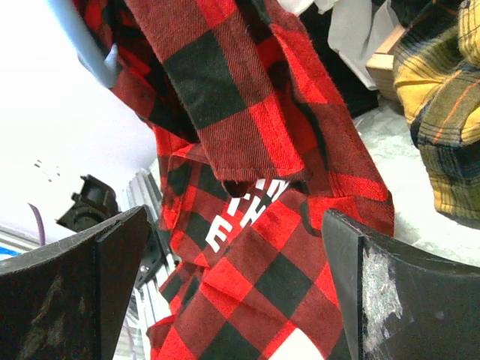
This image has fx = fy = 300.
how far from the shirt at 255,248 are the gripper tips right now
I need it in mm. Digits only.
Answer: 114
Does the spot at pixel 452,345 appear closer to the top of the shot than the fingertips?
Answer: no
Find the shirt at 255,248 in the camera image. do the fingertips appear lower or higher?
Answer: higher
